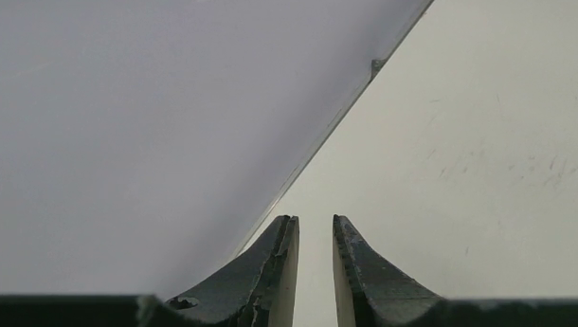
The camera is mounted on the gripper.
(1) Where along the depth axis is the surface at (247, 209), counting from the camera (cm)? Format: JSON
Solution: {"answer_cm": 63.4}
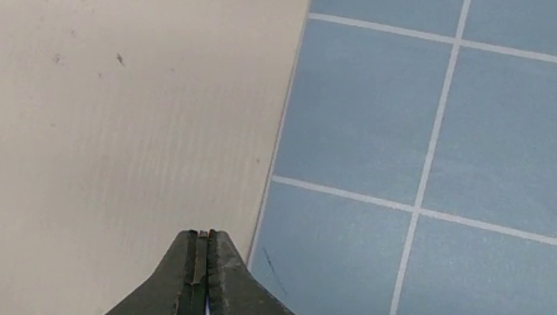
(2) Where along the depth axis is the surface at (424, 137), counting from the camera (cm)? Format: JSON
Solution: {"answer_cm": 27.1}
